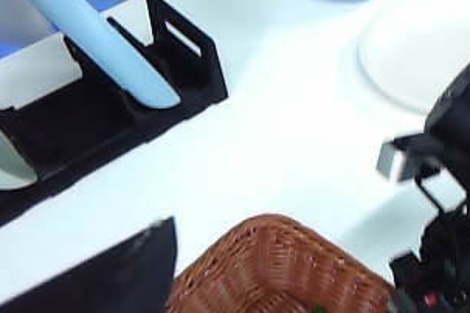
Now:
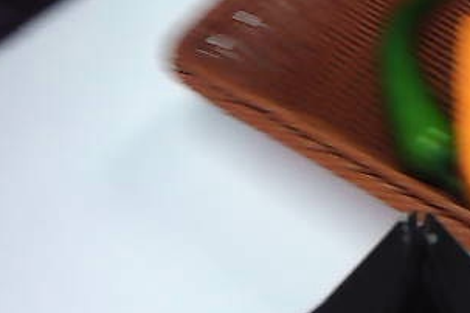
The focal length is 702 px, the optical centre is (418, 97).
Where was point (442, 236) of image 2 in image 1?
on the gripper
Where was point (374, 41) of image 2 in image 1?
out of view
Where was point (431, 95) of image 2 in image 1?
out of view
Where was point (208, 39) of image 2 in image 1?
out of view
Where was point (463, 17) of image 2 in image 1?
out of view
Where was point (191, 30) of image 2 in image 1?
out of view
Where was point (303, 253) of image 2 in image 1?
out of view
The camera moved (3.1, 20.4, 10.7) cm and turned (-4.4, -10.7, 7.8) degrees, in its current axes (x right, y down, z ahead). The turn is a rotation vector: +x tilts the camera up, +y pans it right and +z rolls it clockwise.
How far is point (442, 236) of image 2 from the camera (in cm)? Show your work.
In image 1: it moves with the camera, so can't triangulate
Estimated depth ≈ 11.9 cm
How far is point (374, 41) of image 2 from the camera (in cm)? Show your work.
In image 1: out of view, so can't triangulate
Estimated depth ≈ 46.2 cm
